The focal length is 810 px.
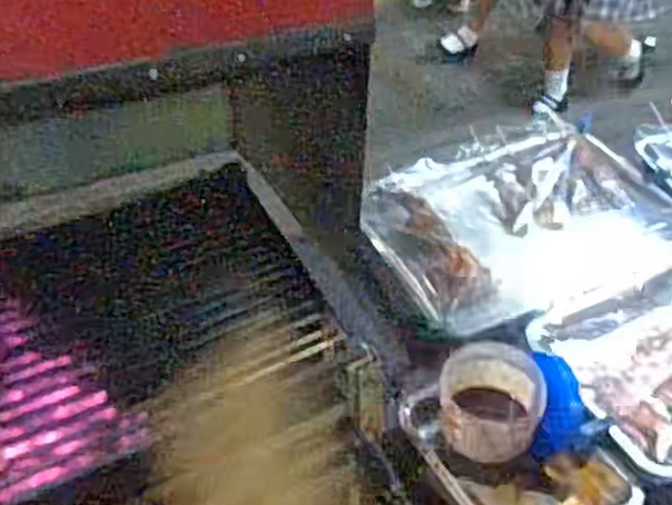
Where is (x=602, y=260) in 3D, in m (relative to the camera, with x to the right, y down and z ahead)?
(0.401, 0.013, 1.186)

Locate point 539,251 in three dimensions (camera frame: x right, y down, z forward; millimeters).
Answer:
(314, -1, 1225)

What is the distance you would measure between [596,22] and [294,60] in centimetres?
191.8

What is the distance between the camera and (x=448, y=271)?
3.851ft

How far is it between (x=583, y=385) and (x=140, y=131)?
61.7 centimetres

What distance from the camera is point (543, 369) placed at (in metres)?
0.934

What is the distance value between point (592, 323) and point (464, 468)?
26.8cm

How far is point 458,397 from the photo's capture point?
3.035ft

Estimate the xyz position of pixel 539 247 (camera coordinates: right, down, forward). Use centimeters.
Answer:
(31.6, -0.8, 123.2)

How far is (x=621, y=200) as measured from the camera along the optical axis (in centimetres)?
128.3

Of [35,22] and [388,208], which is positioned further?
[388,208]

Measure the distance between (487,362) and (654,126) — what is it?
709 mm

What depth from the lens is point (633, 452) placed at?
0.893 meters

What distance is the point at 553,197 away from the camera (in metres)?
1.313

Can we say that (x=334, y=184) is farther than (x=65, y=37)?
Yes

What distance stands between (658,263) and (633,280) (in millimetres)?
70

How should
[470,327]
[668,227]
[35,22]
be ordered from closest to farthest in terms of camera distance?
[35,22] → [470,327] → [668,227]

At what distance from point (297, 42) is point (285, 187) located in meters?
0.191

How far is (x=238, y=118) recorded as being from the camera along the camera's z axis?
1.043 metres

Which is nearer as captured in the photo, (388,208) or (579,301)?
(579,301)

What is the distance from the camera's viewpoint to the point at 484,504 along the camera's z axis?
2.990 ft

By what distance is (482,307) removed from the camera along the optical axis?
1.127m

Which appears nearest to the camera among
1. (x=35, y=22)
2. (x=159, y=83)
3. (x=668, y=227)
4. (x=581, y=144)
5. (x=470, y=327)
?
(x=35, y=22)
